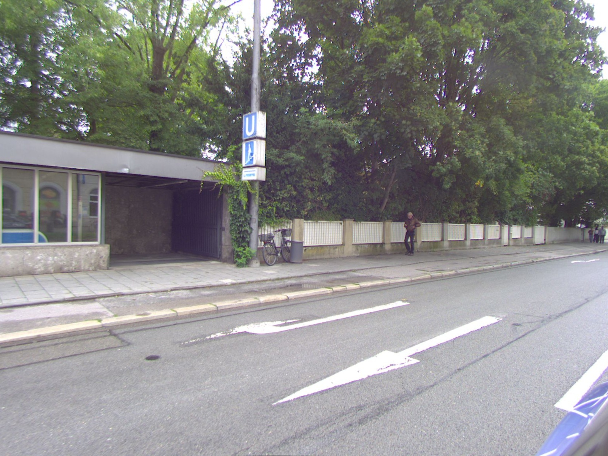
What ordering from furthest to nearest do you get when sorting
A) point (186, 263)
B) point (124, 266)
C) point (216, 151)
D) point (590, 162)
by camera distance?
point (590, 162) > point (216, 151) > point (186, 263) > point (124, 266)

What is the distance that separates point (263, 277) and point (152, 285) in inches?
109

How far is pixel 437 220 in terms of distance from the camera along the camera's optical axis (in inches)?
821

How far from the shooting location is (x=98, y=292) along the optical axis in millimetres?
7047

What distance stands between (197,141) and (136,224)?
376 cm

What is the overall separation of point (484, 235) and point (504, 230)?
3.02 meters

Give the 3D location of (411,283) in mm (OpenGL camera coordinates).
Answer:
(2818, -1413, -10201)

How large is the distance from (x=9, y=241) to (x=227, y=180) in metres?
5.56

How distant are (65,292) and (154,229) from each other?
752 centimetres

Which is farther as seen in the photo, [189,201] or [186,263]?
[189,201]

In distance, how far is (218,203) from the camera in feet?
39.2

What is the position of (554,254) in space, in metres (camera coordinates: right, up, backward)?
(14.36, -1.43, -22.74)

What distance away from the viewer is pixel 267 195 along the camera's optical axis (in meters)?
12.6

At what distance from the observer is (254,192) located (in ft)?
37.6

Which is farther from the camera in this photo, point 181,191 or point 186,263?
point 181,191

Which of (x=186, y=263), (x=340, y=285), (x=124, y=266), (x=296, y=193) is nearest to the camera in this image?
(x=340, y=285)

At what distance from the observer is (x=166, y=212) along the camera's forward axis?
14.5m

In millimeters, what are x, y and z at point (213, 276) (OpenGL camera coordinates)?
(-2291, -1173, -9386)

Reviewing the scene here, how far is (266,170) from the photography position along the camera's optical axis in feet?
39.8

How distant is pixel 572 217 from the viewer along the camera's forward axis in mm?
46582

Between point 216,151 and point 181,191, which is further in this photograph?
point 181,191

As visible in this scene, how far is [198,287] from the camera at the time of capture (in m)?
8.28

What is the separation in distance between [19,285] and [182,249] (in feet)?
21.5
